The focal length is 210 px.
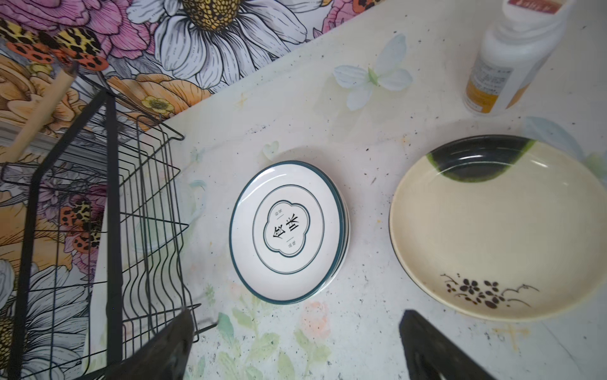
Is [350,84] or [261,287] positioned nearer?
[261,287]

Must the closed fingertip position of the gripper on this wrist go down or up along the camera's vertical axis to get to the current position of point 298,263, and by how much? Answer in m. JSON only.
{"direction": "down", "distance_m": 0.027}

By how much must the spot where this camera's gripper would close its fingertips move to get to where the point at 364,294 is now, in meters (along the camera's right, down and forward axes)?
(0.084, 0.056, 0.168)

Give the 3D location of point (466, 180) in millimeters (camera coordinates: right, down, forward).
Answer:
(167, -20, 210)

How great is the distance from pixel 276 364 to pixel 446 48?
0.450 m

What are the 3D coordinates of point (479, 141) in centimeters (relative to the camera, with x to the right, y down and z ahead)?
(17.1, -5.2, 19.9)

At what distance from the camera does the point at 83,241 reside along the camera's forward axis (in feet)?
2.050

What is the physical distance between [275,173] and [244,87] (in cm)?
22.0

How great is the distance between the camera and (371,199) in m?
0.278

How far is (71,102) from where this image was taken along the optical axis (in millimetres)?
478

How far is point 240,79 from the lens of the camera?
17.78 inches

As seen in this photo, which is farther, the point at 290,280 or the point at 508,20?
the point at 290,280

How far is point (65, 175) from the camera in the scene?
61.7cm

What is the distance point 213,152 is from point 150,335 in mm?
364

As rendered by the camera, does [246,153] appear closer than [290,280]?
No

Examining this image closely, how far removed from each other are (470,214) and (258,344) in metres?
0.313

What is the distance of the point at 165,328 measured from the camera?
79mm

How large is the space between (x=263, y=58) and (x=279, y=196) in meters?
0.272

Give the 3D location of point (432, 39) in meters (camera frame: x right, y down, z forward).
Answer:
(0.177, -0.197, 0.277)

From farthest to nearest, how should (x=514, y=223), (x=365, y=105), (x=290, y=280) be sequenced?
(x=365, y=105) → (x=290, y=280) → (x=514, y=223)

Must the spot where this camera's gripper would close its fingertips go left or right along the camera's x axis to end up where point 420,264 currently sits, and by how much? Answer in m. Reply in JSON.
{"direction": "right", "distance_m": 0.124}

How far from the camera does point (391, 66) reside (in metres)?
0.297

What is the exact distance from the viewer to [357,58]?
32.4cm

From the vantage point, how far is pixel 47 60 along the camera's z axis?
1.250ft

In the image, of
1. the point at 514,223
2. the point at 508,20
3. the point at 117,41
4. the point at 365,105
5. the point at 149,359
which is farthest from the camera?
the point at 117,41

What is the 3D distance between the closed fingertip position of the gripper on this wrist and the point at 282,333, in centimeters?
24.4

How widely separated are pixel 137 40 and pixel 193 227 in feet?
1.042
